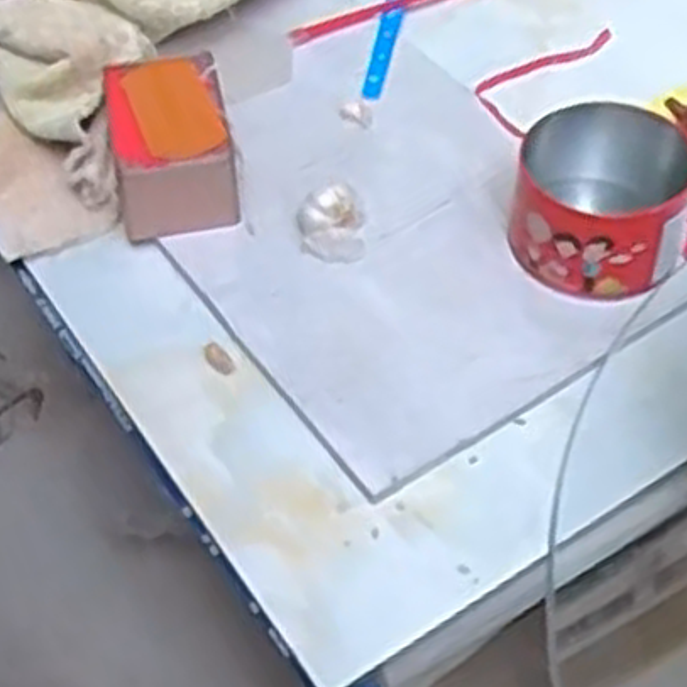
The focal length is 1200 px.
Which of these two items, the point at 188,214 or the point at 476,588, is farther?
the point at 188,214

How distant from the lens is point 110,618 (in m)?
1.348

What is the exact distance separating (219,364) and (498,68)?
42.4 centimetres

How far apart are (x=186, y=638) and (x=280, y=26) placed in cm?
67.5

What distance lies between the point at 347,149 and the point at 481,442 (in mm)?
313

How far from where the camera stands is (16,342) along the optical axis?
1.565 metres

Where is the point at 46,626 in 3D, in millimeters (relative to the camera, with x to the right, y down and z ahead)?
(-329, 312, 1341)

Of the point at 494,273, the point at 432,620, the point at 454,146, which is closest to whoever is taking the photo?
the point at 432,620

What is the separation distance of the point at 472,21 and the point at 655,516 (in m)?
0.552

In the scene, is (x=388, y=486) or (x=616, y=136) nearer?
(x=388, y=486)

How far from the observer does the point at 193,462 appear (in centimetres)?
83.6

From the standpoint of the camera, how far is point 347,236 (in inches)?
37.46

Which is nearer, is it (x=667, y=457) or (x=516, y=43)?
(x=667, y=457)

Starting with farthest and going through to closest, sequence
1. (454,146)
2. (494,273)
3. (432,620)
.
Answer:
(454,146) → (494,273) → (432,620)

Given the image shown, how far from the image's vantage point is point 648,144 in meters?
0.953

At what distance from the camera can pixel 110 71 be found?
0.988 metres

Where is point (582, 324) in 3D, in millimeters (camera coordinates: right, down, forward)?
(178, -15, 909)

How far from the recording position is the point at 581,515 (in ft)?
2.681

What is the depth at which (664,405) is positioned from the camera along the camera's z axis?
0.874 metres

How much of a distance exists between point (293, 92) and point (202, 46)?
0.097 m

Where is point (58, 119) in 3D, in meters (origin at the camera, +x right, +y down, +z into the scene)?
(-0.243, -0.191, 1.003)

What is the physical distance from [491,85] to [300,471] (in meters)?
0.469

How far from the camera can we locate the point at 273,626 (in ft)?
2.563
